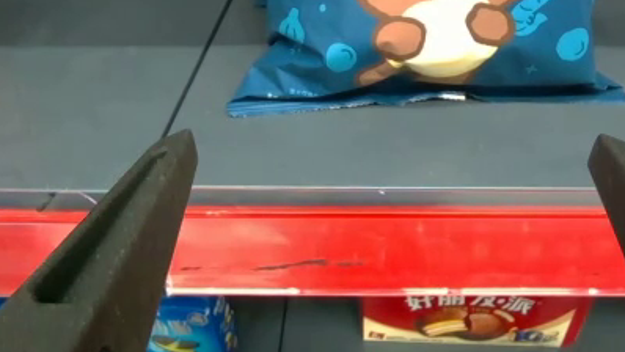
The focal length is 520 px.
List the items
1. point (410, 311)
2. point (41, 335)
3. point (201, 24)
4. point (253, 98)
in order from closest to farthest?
point (41, 335) → point (253, 98) → point (201, 24) → point (410, 311)

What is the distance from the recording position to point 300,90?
0.286 m

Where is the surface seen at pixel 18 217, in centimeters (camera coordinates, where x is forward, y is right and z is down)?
(24.5, -13.3, 1.9)

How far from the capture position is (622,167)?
0.105 meters

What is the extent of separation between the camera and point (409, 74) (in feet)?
0.911

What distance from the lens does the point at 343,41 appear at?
0.867 ft

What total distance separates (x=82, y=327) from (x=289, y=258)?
6.75 inches

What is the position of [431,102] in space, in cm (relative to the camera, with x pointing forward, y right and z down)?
(28.1, 6.6, -4.1)

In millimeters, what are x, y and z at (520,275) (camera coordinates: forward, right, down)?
(234, 98, 47)

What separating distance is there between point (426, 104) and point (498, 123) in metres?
0.041

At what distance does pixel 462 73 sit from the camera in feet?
0.911

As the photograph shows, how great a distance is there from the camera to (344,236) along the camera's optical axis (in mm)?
236

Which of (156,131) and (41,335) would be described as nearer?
(41,335)

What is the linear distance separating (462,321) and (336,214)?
1.443ft

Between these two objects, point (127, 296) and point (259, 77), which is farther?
point (259, 77)

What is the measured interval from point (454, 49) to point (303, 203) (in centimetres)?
11.9

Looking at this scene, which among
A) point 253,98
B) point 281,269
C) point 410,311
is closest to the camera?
point 281,269

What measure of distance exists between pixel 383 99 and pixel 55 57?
8.49 inches

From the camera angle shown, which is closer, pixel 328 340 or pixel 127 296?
pixel 127 296

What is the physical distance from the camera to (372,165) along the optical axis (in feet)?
0.802

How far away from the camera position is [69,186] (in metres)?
0.247

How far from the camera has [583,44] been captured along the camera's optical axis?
10.25 inches

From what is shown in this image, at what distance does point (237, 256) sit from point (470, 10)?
173mm
